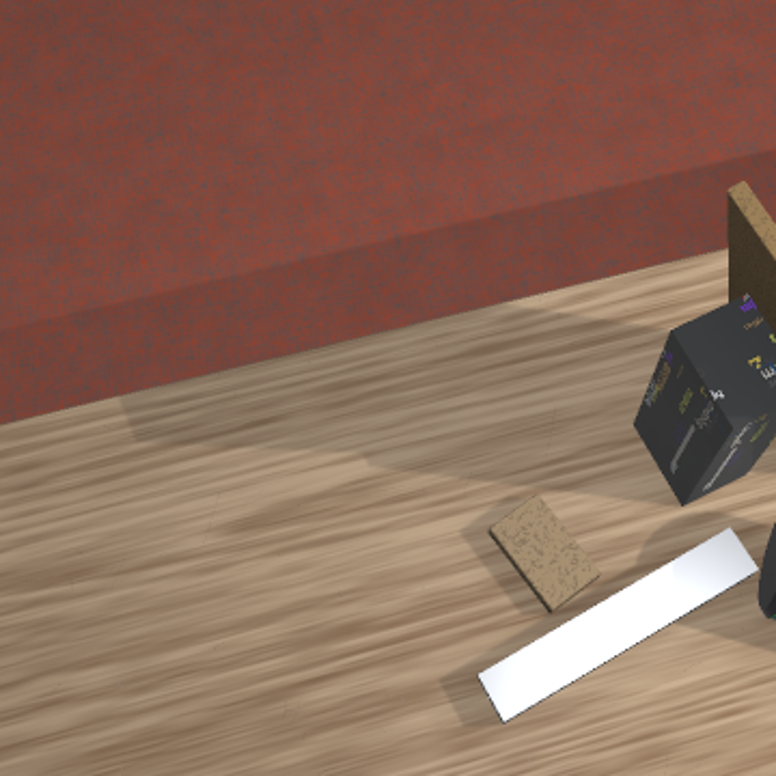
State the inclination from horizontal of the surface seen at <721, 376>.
~0°.

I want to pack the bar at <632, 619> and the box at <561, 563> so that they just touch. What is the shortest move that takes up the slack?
~1.1 centimeters.

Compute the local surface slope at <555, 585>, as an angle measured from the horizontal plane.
~0°.

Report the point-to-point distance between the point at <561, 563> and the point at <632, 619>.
~5.6 centimeters.

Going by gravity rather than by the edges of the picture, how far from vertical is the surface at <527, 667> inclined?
~90°.

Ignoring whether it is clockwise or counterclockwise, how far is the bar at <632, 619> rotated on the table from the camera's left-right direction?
~28°.

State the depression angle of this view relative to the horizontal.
~67°.

